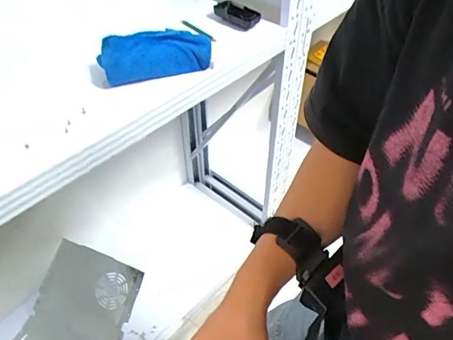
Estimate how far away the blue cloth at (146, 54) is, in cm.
71.2
